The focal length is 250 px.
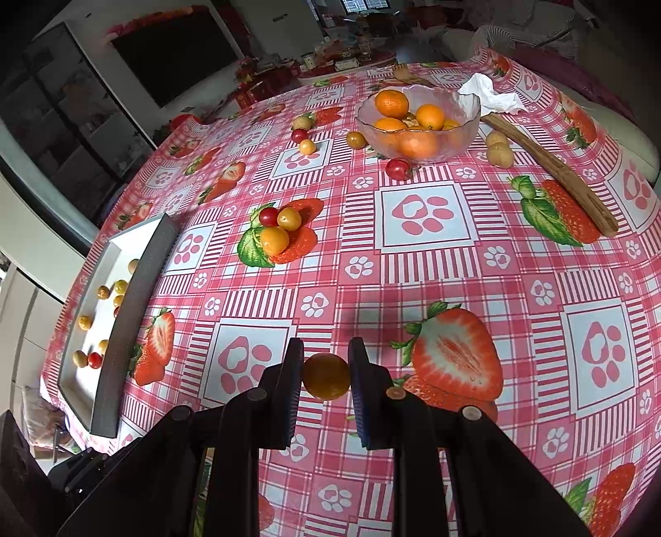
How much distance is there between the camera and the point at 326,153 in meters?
0.271

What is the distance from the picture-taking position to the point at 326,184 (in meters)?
0.238

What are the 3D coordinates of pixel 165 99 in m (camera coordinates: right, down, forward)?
(-1.556, -1.799, 1.648)

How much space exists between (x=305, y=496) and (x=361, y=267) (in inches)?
6.07

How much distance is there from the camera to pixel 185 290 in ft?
0.765

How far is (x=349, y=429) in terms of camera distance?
12.4 cm

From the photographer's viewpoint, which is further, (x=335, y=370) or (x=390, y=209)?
(x=390, y=209)

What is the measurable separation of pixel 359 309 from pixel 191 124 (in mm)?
736

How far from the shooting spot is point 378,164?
0.753 feet

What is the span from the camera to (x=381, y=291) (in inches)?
6.36

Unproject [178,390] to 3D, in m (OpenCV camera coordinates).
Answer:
(-0.122, 0.091, 0.174)

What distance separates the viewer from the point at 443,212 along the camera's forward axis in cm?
17.5

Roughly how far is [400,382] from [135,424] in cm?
24.8

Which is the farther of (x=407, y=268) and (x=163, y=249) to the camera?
(x=163, y=249)

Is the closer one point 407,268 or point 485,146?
point 407,268

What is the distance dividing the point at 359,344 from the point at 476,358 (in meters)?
0.070

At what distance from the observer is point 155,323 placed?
8.94 inches

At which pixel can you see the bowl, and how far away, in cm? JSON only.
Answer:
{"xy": [417, 124], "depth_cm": 20.7}
